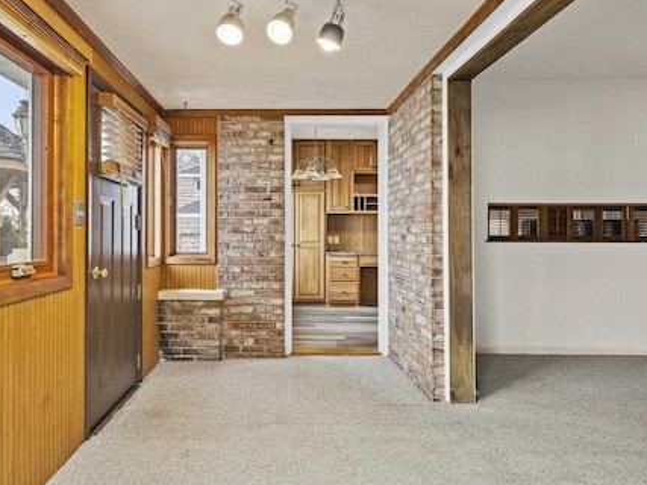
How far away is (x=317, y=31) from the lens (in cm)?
296

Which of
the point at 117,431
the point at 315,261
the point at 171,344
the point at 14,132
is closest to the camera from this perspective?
the point at 14,132

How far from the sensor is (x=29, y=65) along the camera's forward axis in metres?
2.37

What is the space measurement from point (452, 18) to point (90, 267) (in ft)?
8.23

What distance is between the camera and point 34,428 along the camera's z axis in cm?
218

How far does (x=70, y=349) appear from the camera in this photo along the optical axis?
258 cm

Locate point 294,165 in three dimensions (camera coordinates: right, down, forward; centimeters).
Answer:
(-47, -122, 797)

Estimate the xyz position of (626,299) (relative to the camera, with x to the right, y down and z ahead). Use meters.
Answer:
(2.87, 0.54, 5.10)

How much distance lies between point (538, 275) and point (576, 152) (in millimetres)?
1238

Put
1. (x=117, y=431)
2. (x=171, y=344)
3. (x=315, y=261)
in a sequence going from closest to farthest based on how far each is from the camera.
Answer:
(x=117, y=431)
(x=171, y=344)
(x=315, y=261)

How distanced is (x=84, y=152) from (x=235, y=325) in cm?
248

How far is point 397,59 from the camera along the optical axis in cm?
354

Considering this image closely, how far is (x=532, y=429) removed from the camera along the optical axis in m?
3.15

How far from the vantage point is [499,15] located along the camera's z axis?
2717mm

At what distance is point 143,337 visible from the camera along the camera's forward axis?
397cm

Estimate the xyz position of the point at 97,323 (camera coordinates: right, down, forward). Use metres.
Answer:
(-1.39, 0.50, 2.98)

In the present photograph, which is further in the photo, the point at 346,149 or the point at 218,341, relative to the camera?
the point at 346,149

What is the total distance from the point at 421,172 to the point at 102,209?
2.34 meters

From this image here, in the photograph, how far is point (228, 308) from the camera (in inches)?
189

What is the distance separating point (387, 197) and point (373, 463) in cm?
295

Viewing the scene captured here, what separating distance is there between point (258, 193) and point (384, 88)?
152 cm

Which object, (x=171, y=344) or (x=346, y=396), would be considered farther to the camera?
(x=171, y=344)

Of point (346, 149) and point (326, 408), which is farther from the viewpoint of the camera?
point (346, 149)
